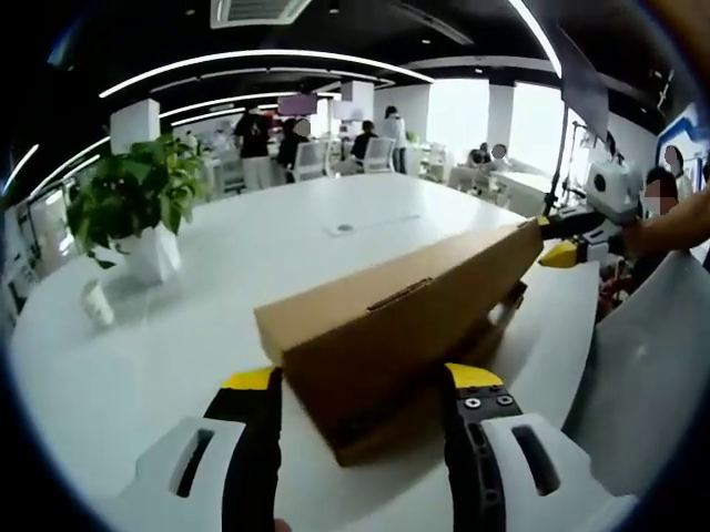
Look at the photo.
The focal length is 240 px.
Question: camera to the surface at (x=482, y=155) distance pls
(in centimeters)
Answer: 334.7 centimeters.

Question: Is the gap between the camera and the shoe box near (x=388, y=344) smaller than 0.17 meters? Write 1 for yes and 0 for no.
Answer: 1

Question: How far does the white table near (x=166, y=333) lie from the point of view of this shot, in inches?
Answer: 10.5 inches.

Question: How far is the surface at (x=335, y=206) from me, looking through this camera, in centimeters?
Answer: 74.2 centimeters.

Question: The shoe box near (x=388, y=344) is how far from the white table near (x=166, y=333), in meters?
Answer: 0.374 meters.

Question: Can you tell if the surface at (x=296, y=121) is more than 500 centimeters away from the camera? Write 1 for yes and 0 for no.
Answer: 0

